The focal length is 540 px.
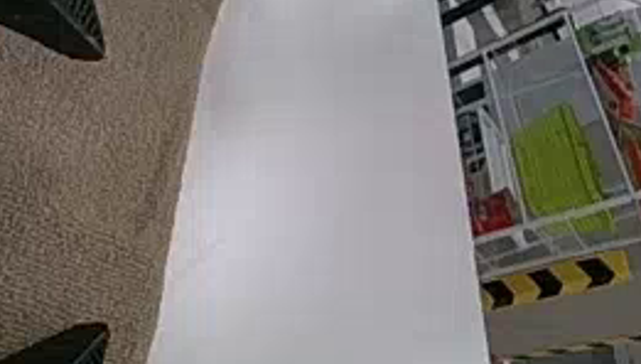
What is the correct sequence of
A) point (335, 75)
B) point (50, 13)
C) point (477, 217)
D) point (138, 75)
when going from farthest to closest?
point (477, 217) → point (335, 75) → point (138, 75) → point (50, 13)

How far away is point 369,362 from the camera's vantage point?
0.33m

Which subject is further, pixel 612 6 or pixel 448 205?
pixel 612 6

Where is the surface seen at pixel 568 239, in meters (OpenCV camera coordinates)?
(0.726, 0.170, 1.557)

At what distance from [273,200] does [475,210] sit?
4.920 ft

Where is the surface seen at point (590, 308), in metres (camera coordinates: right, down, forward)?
(1.154, 0.542, 2.267)

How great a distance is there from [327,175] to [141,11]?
0.16 meters

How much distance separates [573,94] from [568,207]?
0.69 metres

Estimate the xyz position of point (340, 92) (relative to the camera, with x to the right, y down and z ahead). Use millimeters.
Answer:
(15, -70, 420)

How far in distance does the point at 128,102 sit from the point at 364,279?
194 millimetres

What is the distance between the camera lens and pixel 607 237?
1.75m

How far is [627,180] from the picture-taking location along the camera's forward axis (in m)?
1.36

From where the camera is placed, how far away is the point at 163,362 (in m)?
0.21

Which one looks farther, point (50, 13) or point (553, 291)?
point (553, 291)

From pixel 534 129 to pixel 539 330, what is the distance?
1247mm

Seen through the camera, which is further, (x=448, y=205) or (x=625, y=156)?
(x=625, y=156)

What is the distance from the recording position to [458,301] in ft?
1.56

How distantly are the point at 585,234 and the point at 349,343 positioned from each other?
61.52 inches

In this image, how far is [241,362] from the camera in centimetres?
24.3

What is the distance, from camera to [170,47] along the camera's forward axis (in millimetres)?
263

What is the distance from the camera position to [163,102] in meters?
0.25

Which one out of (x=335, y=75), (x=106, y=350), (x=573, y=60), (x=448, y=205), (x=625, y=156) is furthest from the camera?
(x=573, y=60)

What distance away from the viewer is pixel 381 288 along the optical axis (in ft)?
1.21
